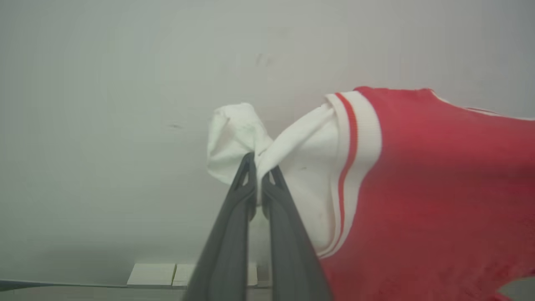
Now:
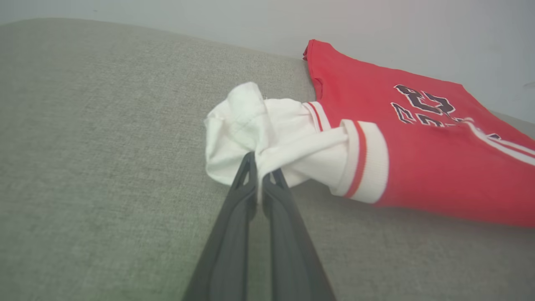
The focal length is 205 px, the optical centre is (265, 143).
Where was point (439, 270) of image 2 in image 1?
out of view
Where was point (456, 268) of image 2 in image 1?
out of view
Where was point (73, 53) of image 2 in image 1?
out of view
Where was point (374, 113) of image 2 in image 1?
out of view
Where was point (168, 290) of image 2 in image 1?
out of view
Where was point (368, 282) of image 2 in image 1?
out of view
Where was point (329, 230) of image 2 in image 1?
out of view
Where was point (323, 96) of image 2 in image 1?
out of view
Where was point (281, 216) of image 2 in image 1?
on the gripper
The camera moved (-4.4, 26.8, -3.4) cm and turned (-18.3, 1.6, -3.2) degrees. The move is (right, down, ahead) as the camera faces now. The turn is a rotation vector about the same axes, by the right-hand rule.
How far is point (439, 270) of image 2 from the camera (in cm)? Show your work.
Same point in image 1: out of view, so can't triangulate
Estimated depth ≈ 12.2 cm
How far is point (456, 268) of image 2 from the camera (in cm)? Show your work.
Same point in image 1: out of view, so can't triangulate
Estimated depth ≈ 12.5 cm
